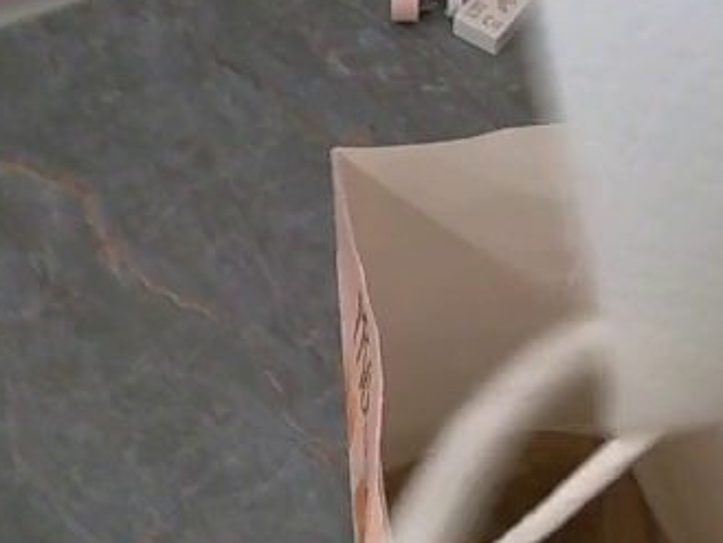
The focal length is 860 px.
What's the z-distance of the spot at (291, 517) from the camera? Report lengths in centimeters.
38.7cm.
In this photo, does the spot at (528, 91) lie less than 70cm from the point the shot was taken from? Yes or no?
Yes.
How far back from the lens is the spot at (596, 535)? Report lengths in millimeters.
351mm.
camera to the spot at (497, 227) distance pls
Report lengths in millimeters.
170mm.
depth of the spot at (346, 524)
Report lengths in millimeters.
383mm.
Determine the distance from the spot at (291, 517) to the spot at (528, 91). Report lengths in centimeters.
27.7cm.
